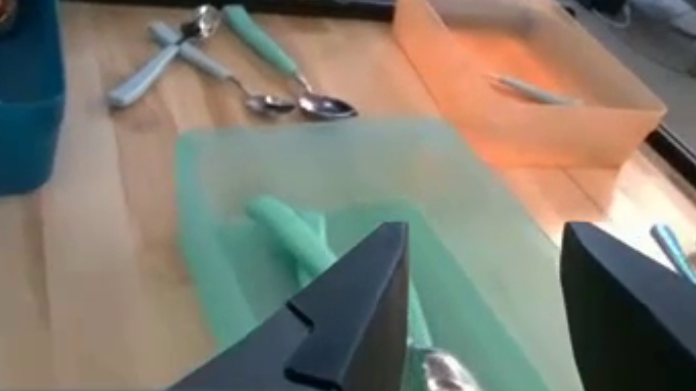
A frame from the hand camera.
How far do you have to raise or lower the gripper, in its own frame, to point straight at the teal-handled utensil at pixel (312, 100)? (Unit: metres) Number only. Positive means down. +0.096
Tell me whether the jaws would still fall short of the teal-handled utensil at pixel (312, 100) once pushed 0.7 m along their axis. nope
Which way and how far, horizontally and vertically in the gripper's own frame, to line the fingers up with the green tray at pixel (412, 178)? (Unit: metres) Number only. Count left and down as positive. (+0.030, +0.132)
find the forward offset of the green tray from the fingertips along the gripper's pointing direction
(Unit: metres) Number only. 0.345
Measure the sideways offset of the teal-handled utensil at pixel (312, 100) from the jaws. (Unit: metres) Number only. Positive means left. +0.113
